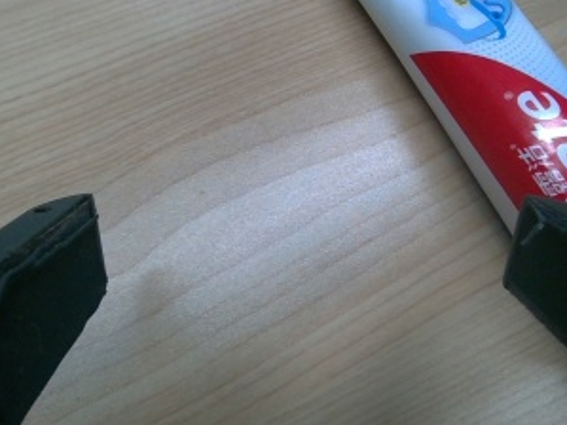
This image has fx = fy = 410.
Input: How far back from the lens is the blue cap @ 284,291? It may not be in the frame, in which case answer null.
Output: null
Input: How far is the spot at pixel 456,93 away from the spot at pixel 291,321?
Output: roughly 9 cm
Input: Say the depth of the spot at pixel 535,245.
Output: roughly 7 cm
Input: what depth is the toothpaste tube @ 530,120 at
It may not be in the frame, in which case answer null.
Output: roughly 12 cm
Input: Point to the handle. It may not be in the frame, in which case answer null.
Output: null
